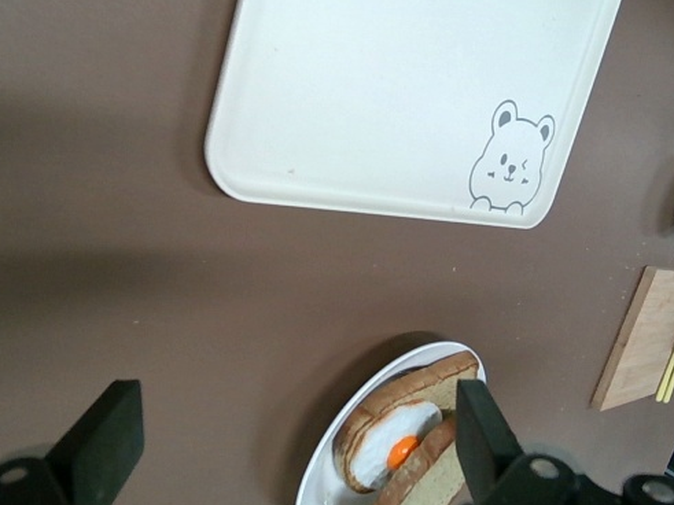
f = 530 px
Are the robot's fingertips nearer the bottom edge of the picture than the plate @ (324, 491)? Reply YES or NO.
NO.

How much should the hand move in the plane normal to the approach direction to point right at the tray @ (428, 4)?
Right by 7.6 centimetres / up by 17.2 centimetres.

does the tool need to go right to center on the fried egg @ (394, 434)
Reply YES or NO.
YES.

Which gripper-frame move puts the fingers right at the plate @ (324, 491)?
Right by 0.2 centimetres / down by 21.5 centimetres / forward by 26.2 centimetres.

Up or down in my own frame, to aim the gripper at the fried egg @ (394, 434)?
Down.

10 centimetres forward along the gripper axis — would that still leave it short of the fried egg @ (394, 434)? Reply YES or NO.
YES.

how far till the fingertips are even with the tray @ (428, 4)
22.0 centimetres.

